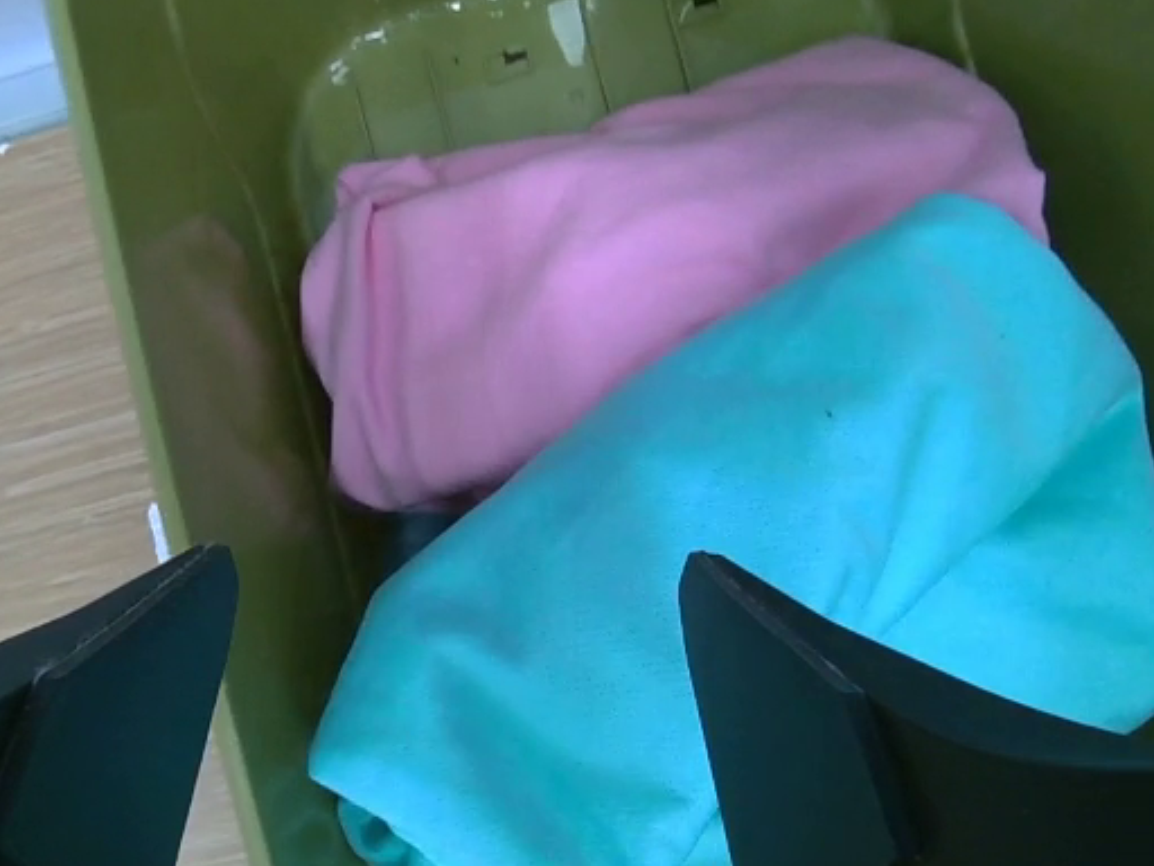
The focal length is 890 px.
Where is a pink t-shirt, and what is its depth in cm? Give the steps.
Location: (645, 262)
Endpoints: (310, 357), (1040, 171)
Apparent size = sqrt((1040 - 310)^2 + (357 - 171)^2) = 753 px
True size ≈ 21.7 cm
Distance = focal length * true size / apparent size = 890 * 21.7 / 753 = 25.6 cm
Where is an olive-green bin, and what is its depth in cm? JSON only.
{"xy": [172, 330], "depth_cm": 22.7}
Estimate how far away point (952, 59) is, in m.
0.305
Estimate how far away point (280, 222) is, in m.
0.333
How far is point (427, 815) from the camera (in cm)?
19.4
